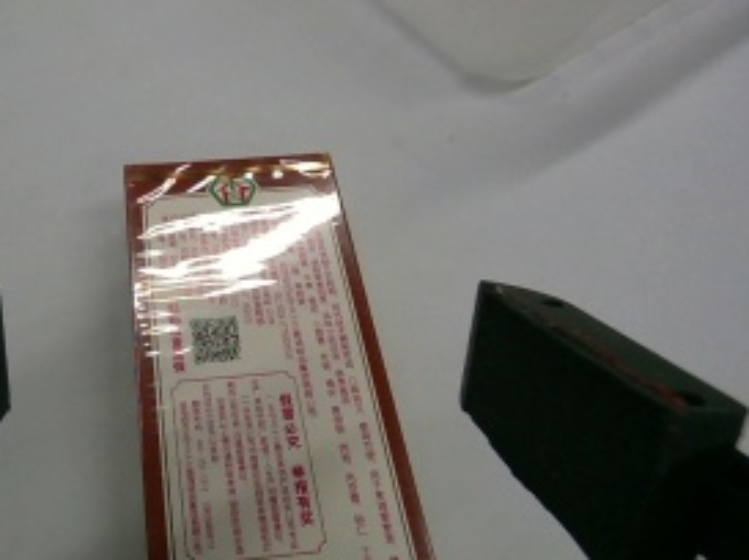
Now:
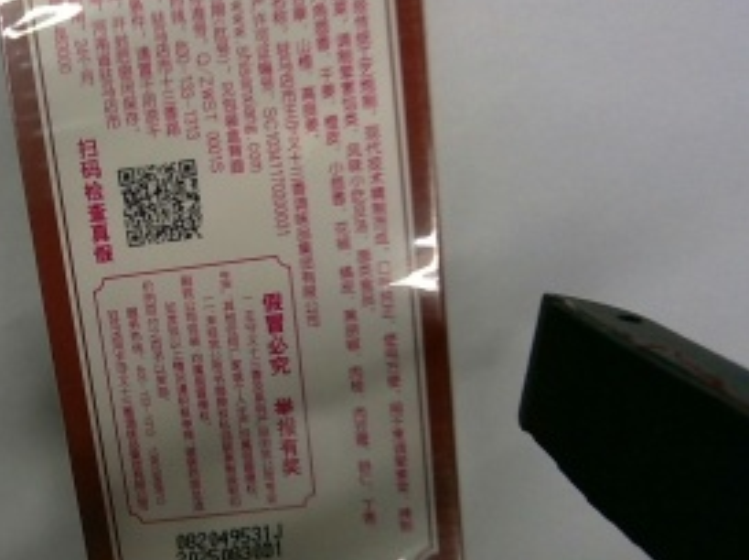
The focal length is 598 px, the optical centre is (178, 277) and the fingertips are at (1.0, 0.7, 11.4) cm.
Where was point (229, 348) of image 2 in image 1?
[259, 429]
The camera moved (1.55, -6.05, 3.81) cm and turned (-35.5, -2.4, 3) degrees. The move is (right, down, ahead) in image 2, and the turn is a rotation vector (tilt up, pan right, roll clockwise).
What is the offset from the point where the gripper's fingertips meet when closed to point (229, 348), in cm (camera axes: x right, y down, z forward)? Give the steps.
Same point in image 1: (259, 429)
Lens distortion: small
Corrected for the turn = (259, 429) rotated by (35.5, 2.4, -3) degrees = (287, 39)
Shift in y = 39 - 348 = -309 px
Pixels from centre = 39 - 277 = -238 px
Depth = (focal length * move down - pixels from centre * move ahead) / shift = (598 * (-6.05) - (-238) * 3.81) / (-309) = (-3617.9 - (-906.78)) / (-309) = -2711.12 / (-309) = 8.8 cm
Right of the camera = (x - centre x) * depth / focal length = (229 - 178) * 8.8 / 598 = 0.8 cm
Down from the camera = (y - centre y) * depth / focal length = (348 - 277) * 8.8 / 598 = 1.0 cm
From the fingertips = (right, down, depth) - fingertips = (0.8, 1.0, 8.8) - (1.0, 0.7, 11.4) = (-0.2, 0.3, -2.6) cm
If I closed now, would that point be between the fingertips? maybe
